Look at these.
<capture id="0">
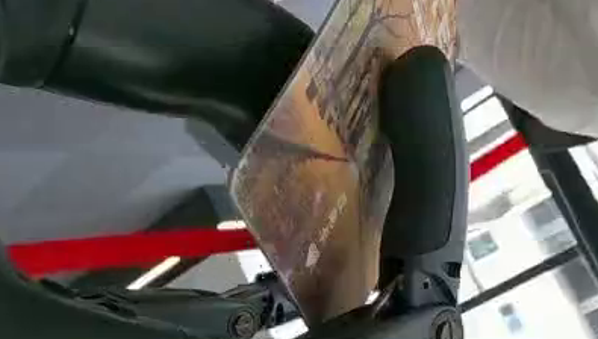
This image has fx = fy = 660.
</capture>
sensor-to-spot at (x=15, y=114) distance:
2.32 m.
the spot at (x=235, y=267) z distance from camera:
3.84 m.
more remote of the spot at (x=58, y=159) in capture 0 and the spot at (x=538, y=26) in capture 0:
The spot at (x=58, y=159) in capture 0.
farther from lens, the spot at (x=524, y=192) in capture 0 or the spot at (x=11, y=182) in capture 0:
The spot at (x=524, y=192) in capture 0.
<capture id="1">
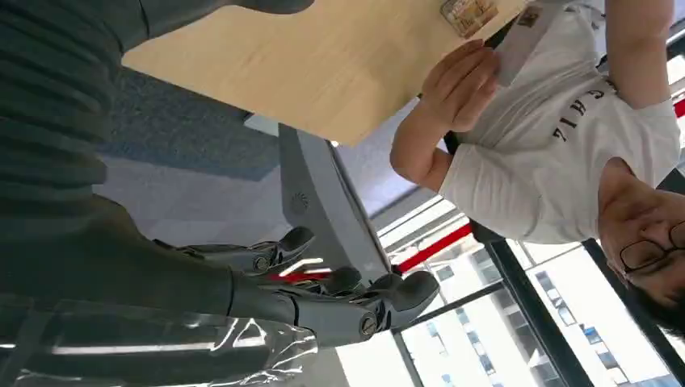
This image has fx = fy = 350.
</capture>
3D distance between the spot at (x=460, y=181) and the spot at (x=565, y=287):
3.08 m.
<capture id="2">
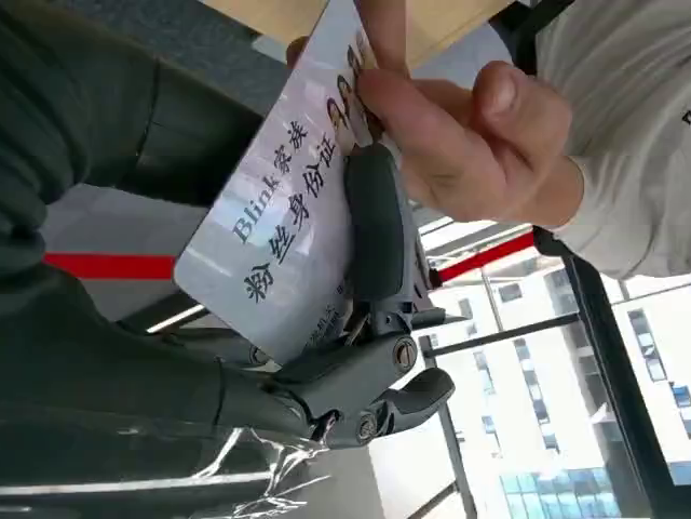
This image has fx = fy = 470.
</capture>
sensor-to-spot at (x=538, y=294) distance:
3.67 m.
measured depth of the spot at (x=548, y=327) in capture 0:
3.63 m.
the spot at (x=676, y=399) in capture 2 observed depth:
2.89 m.
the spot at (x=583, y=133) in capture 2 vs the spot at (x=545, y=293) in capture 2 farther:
The spot at (x=545, y=293) in capture 2.
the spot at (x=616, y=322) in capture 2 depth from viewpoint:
3.20 m.
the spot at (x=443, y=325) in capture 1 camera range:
3.75 m.
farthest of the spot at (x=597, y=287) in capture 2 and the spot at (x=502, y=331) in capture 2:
The spot at (x=502, y=331) in capture 2.
